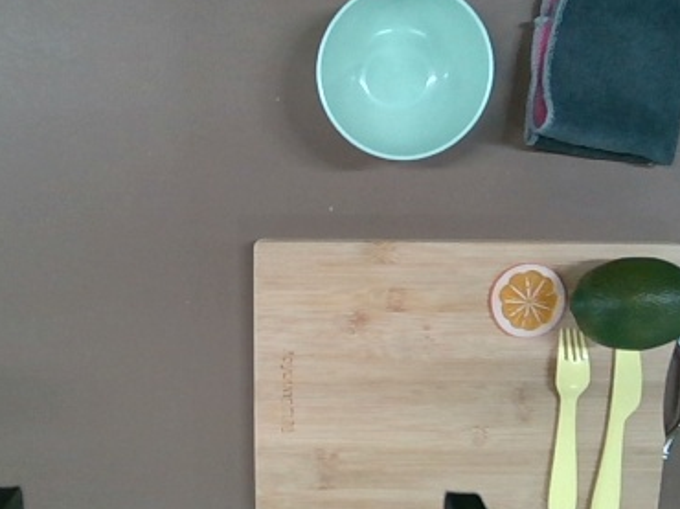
- What is the distance between the spot at pixel <298, 107> and the spot at pixel <179, 70>, measured point to point?
(A) 44 millimeters
(B) 95 millimeters
- (B) 95 millimeters
- Which of these is closer to the viewer: the spot at pixel <669, 329> or the spot at pixel <94, 491>?
(A) the spot at pixel <669, 329>
(B) the spot at pixel <94, 491>
- (A) the spot at pixel <669, 329>
- Tell me the distance from the viewpoint to the spot at pixel <197, 166>.
(A) 339 millimeters
(B) 546 millimeters
(C) 211 millimeters
(D) 131 millimeters
- (B) 546 millimeters
- Give the depth of the spot at pixel <90, 429> relative to the camera.
(A) 348 millimeters
(B) 578 millimeters
- (B) 578 millimeters
- How far into the scene is the spot at pixel <298, 107>, counting from the camera?
(A) 541 millimeters
(B) 1086 millimeters
- (A) 541 millimeters
